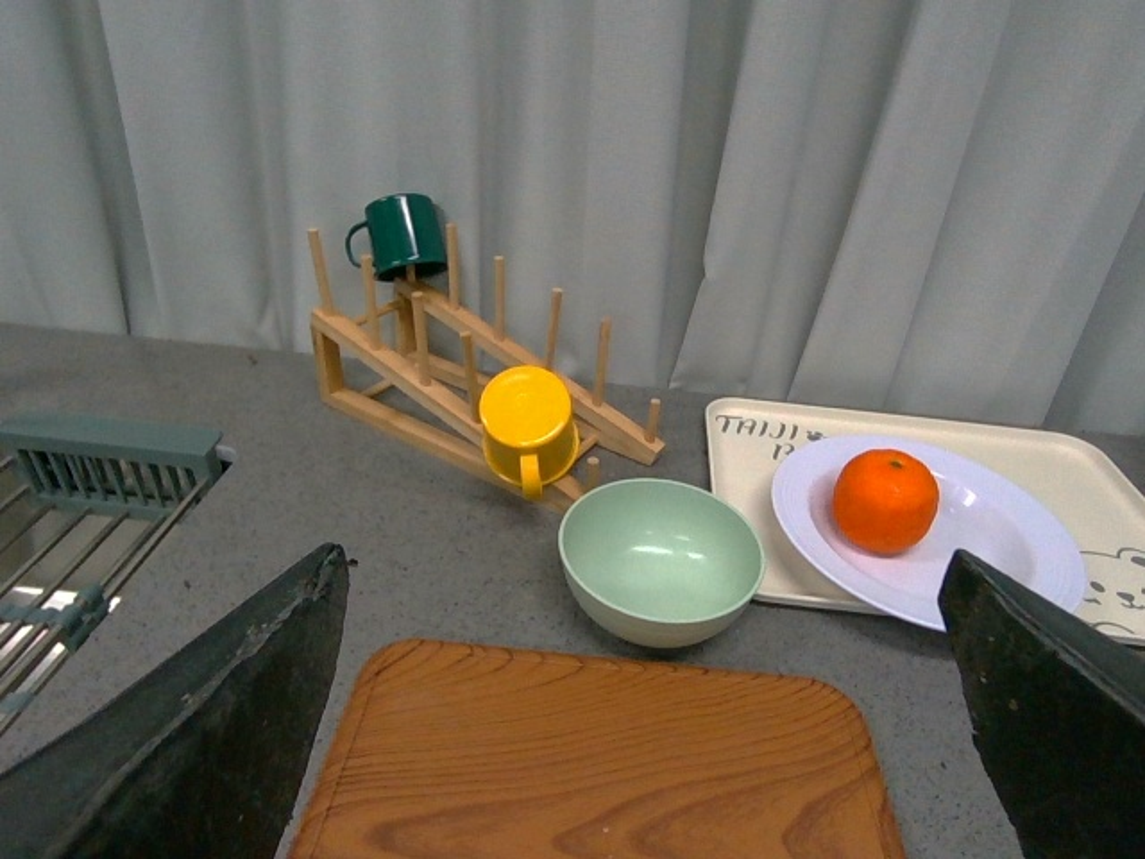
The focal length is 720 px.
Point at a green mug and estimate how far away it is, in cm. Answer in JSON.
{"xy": [403, 231], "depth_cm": 67.8}
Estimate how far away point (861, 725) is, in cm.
42.2
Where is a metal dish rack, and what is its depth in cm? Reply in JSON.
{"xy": [83, 521], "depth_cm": 63.3}
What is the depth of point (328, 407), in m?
0.704
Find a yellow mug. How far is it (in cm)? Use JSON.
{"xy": [528, 421], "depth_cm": 51.2}
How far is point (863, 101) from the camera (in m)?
0.613
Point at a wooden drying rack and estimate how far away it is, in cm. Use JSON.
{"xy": [448, 367], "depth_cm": 75.8}
